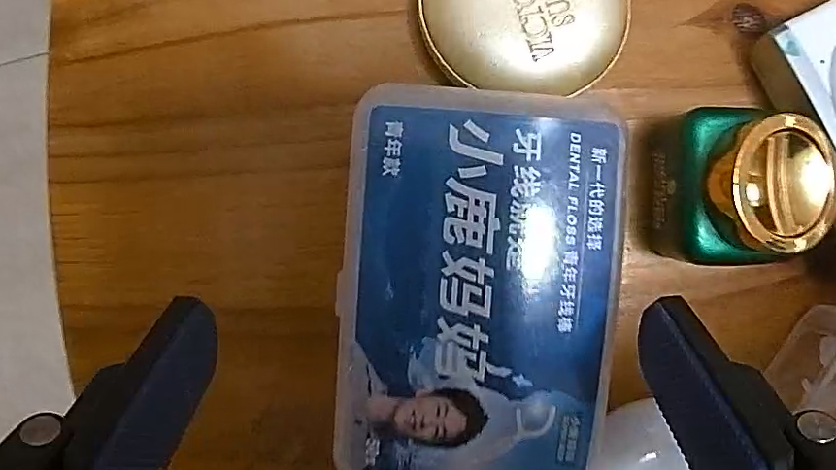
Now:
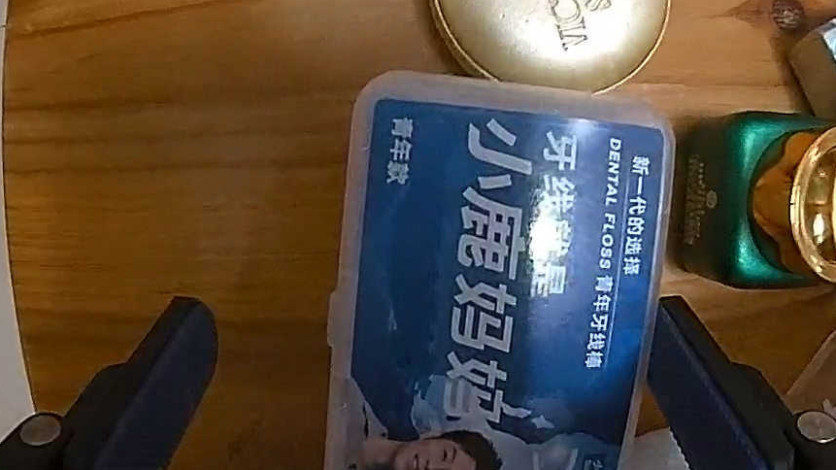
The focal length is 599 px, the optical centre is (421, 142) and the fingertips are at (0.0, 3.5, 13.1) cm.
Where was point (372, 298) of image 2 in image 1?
[372, 272]
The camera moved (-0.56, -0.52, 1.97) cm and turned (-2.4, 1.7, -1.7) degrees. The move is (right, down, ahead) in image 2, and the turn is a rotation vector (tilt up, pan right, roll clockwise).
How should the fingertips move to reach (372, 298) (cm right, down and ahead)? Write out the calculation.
Same point in image 1: (372, 272)
Lens distortion: small
Without the rotation = (372, 272) rotated by (2.4, -1.7, 1.7) degrees = (351, 245)
Parallax in y = 245 - 298 = -53 px
Pixels from centre = 245 - 142 = 103 px
Depth = (focal length * move down - pixels from centre * move ahead) / parallax = (599 * (-0.52) - 103 * 1.97) / (-53) = (-311.48 - 202.91) / (-53) = -514.39 / (-53) = 9.7 cm
Right of the camera = (x - centre x) * depth / focal length = (372 - 421) * 9.7 / 599 = -0.8 cm
Down from the camera = (y - centre y) * depth / focal length = (298 - 142) * 9.7 / 599 = 2.5 cm
Offset = (right, down, depth) - fingertips = (-0.8, 2.5, 9.7) - (0.0, 3.5, 13.1) = (-0.8, -1.0, -3.4) cm
Would closing now pinch that exact spot? maybe
